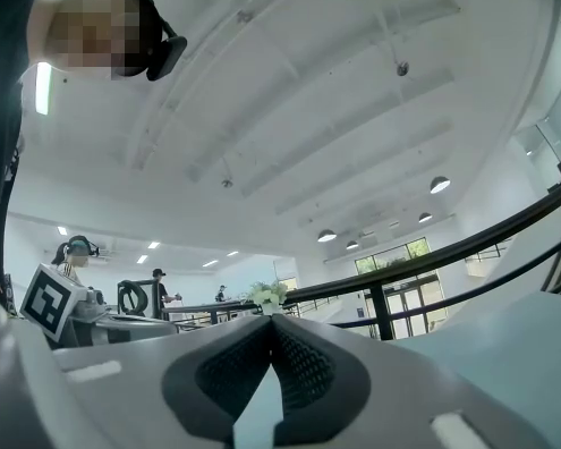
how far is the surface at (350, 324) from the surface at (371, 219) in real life 5.51 m.
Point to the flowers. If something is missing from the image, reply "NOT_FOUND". (271, 293)
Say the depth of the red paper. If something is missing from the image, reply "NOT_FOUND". NOT_FOUND
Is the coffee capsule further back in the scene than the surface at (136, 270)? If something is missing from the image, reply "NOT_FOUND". NOT_FOUND
